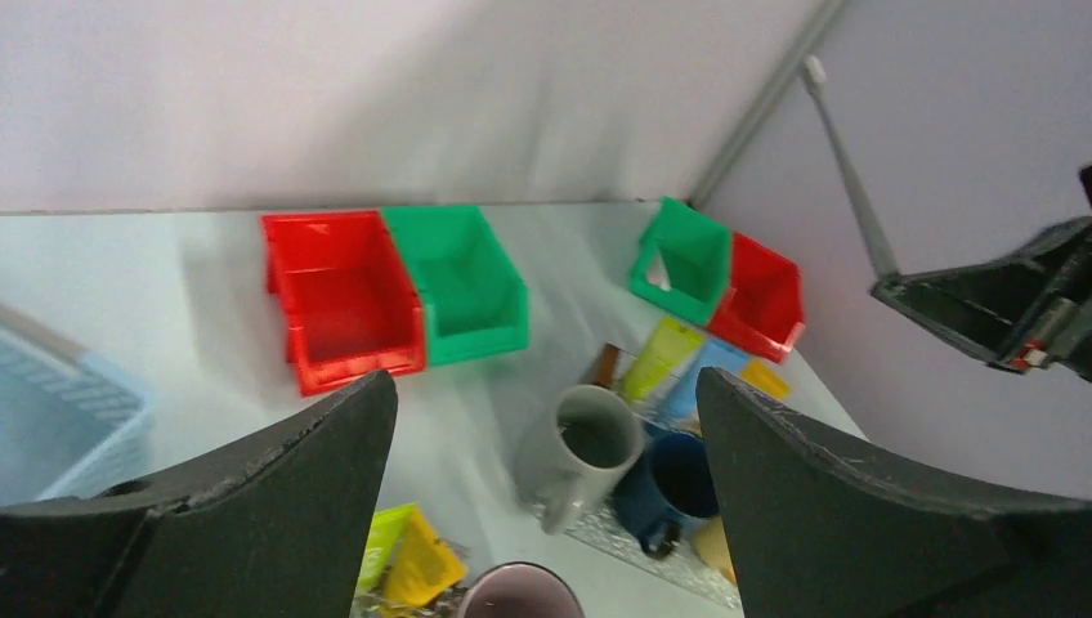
gripper opening for the grey mug at (x=600, y=421) - 0.09 m
length estimate for the grey mug at (x=600, y=421) - 0.13 m
greater camera distance (the grey mug at (x=600, y=421), the purple mug at (x=517, y=591)) - The grey mug
